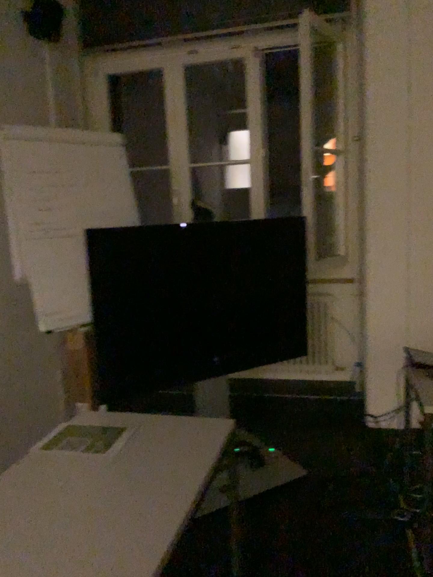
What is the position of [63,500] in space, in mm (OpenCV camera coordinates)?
(-396, 568, 1259)

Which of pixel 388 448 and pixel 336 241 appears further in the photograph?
pixel 336 241

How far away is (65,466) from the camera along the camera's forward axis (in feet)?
4.68

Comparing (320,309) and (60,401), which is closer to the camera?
(60,401)

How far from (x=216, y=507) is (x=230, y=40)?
3028 millimetres

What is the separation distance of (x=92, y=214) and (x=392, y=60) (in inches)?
77.0

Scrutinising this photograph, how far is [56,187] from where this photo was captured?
259 centimetres

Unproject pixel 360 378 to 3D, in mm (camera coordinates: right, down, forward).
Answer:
(1078, 717, 3592)

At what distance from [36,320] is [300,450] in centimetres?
173

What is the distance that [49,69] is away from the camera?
10.5 ft

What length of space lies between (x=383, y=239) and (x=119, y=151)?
1693 mm

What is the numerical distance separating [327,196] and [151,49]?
1703mm

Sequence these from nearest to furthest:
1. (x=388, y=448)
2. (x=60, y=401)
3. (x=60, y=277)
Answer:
(x=60, y=277), (x=388, y=448), (x=60, y=401)

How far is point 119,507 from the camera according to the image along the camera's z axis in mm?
1217

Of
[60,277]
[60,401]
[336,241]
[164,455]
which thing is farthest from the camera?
[336,241]

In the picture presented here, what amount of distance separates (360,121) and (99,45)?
6.59 ft

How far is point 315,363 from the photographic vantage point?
363cm

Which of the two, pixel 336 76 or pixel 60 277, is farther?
pixel 336 76

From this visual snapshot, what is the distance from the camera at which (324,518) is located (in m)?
2.24

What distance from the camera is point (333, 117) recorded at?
135 inches

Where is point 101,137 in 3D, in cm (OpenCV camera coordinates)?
(-66, -84, 281)

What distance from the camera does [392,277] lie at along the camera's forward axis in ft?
9.77

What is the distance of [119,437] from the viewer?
159 cm
